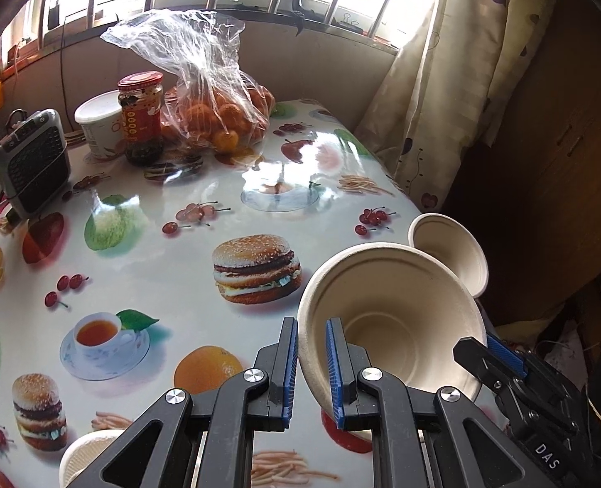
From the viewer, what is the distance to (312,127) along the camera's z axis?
484 millimetres

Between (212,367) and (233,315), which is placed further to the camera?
(233,315)

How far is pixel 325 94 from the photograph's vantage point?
61.2 centimetres

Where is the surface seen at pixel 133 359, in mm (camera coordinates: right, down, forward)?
(-153, 101, 177)

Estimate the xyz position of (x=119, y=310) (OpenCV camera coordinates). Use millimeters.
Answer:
(-178, 61, 199)

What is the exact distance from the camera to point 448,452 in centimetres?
4.2

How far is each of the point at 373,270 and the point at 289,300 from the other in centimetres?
11.6

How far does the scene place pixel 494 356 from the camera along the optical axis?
10.9cm

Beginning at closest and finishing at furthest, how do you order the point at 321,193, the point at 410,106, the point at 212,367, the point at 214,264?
the point at 212,367 < the point at 214,264 < the point at 321,193 < the point at 410,106

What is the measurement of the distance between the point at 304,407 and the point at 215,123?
38.1 cm

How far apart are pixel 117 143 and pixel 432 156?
24.42 inches

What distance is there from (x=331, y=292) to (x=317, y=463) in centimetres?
16.1

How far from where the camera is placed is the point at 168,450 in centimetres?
4.2

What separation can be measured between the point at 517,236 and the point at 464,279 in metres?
0.67

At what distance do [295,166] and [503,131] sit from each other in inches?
32.76

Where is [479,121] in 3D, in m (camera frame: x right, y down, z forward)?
(0.400, -0.288, 0.426)

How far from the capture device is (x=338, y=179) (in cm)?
39.9

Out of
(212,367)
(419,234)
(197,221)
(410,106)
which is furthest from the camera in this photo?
(410,106)

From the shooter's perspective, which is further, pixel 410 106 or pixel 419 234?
pixel 410 106

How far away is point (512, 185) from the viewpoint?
2.160ft

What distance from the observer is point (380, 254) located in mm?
163

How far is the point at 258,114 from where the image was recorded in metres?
0.39

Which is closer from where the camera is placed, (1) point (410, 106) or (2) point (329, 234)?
(2) point (329, 234)
